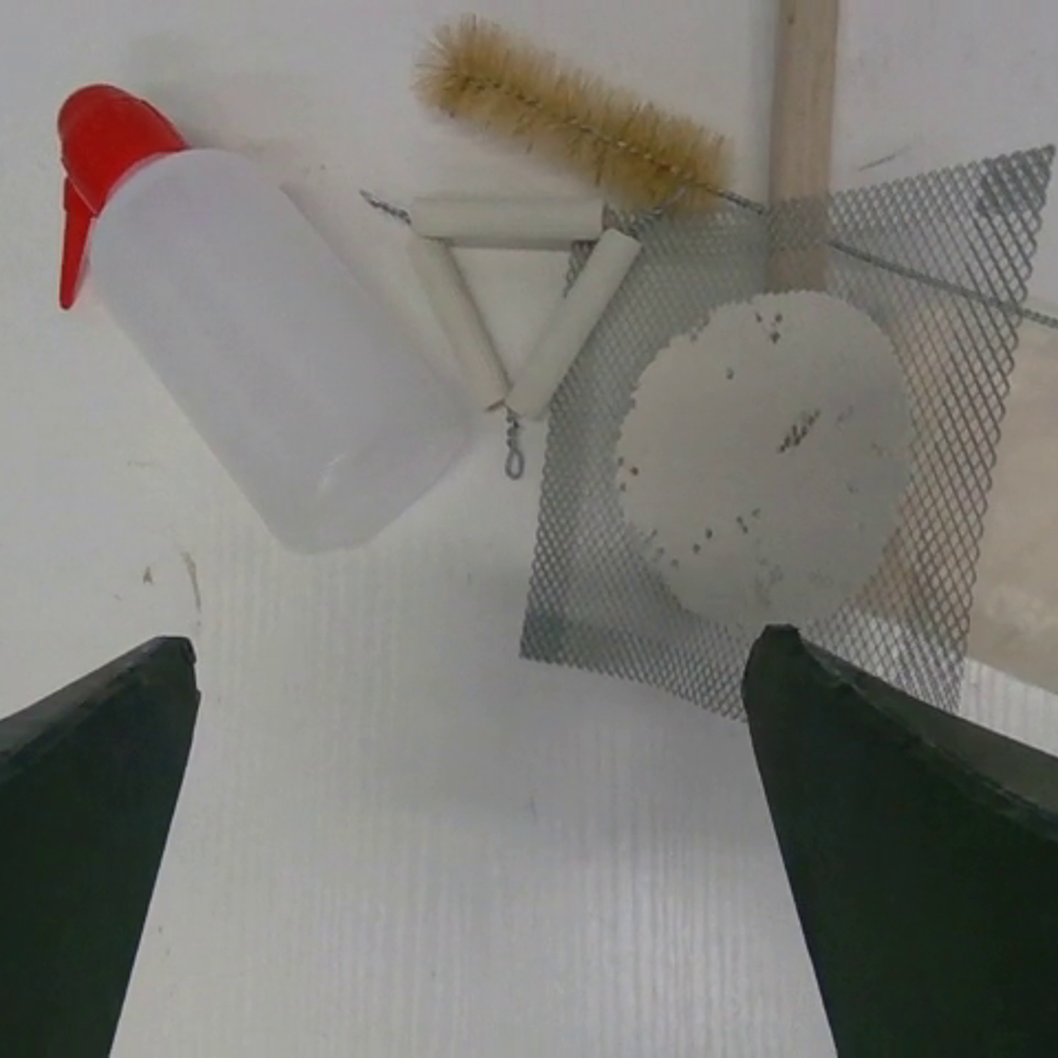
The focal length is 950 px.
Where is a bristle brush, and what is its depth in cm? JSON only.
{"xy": [499, 82], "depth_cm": 26.0}
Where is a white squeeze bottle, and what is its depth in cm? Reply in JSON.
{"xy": [322, 413], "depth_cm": 23.4}
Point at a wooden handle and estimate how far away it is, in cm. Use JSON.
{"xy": [803, 54], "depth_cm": 23.1}
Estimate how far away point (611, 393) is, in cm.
26.1
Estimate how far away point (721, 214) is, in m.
0.25
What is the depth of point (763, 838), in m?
0.25
